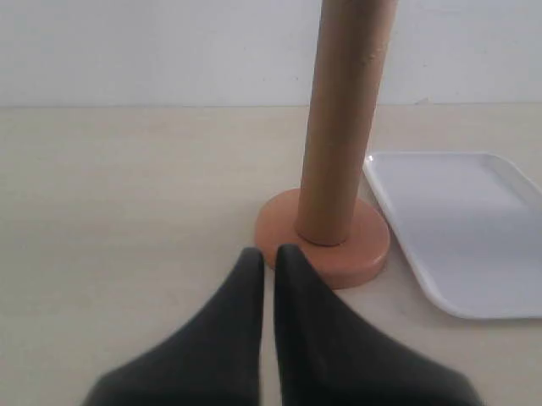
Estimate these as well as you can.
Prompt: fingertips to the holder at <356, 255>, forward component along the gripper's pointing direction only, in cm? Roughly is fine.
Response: about 22 centimetres

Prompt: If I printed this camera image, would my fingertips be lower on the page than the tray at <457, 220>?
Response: yes

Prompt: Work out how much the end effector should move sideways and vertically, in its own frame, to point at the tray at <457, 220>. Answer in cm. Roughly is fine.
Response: 20 centimetres to the right, then 12 centimetres down

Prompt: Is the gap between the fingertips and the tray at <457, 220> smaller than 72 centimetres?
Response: yes

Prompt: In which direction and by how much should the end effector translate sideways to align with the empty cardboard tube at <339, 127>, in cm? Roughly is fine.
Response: 5 centimetres to the right

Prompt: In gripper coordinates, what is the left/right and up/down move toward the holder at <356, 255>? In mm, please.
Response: 74 millimetres to the right, then 113 millimetres down

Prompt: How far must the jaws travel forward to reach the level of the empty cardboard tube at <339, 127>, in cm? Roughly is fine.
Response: about 20 centimetres

